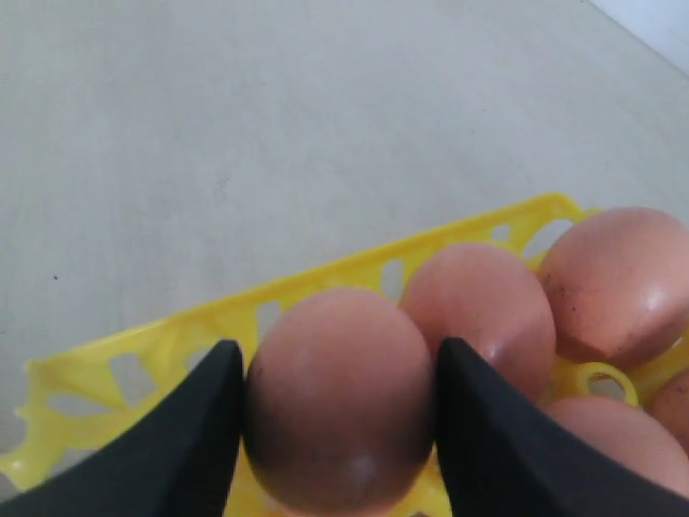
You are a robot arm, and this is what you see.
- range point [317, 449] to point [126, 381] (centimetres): 11.2
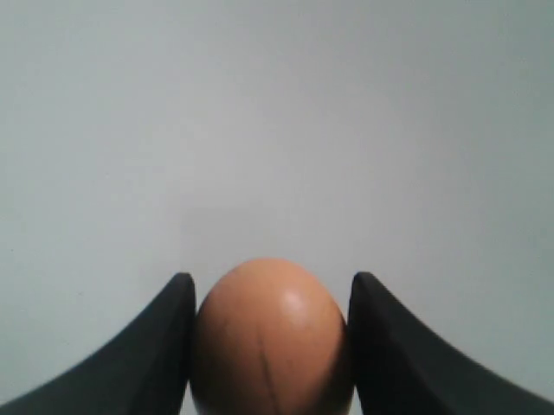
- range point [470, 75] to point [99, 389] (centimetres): 41.5
